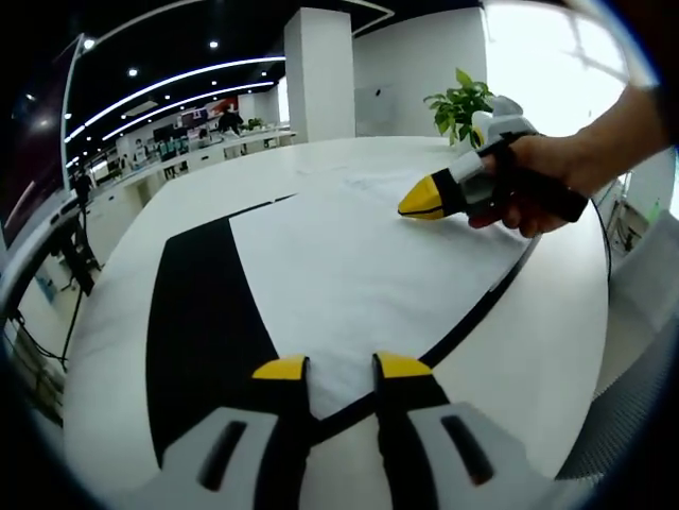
Is it the point at <403, 145> or the point at <441, 74> that's closer to the camera?
[A] the point at <441, 74>
[B] the point at <403, 145>
=> [B] the point at <403, 145>
Depth to the point at <236, 333>, please.
[A] 14.1 cm
[B] 4.6 cm
[C] 9.7 cm
[D] 6.7 cm
=> [A] 14.1 cm
Next, the distance between the point at <352, 398> and the point at <498, 347>.
[A] 5.5 cm
[B] 2.9 cm
[C] 10.4 cm
=> [C] 10.4 cm
Distance of the point at <489, 259> from the lens?
[A] 12.2 cm
[B] 17.8 cm
[C] 26.1 cm
[D] 38.2 cm
=> [B] 17.8 cm
How far apart, point to point, are the point at <403, 145> and the point at <441, 74>?
[A] 222.0 cm
[B] 143.7 cm
[C] 343.1 cm
=> [A] 222.0 cm
